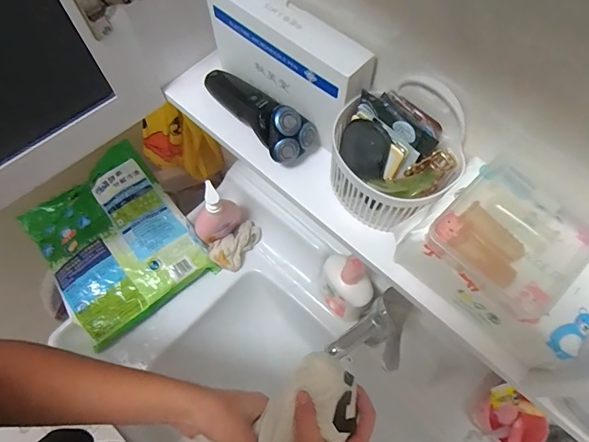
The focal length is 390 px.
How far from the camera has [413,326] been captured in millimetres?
710

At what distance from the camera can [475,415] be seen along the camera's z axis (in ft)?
1.803

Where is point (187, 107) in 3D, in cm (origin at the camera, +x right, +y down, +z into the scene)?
(-12.8, -13.5, 47.0)

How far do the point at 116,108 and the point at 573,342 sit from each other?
0.488 meters

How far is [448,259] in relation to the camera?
1.033 feet

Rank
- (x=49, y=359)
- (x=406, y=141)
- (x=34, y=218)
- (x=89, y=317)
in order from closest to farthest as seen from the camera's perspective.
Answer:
(x=406, y=141) < (x=49, y=359) < (x=89, y=317) < (x=34, y=218)

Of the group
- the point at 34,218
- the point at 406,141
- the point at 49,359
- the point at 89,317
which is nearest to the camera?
the point at 406,141

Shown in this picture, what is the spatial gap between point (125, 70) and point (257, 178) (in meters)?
0.359

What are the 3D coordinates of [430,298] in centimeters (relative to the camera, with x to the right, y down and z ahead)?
(13.8, 7.8, 39.8)

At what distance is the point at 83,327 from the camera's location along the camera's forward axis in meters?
0.662

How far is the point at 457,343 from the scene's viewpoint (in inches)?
25.92

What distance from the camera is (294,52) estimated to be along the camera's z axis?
36.6cm

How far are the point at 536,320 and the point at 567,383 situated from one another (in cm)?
4.8

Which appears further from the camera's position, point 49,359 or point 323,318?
point 323,318

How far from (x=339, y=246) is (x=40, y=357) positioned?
487 millimetres

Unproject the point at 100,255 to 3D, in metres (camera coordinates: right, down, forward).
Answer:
(-0.346, 0.062, 0.700)

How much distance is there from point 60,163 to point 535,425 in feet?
2.286

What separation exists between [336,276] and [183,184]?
422mm

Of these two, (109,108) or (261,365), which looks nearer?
(109,108)

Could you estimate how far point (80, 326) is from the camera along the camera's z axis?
2.175 ft

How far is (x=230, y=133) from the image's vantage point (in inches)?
18.07

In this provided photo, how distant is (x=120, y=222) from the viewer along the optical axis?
0.721 m

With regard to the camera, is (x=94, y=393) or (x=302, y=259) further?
(x=302, y=259)
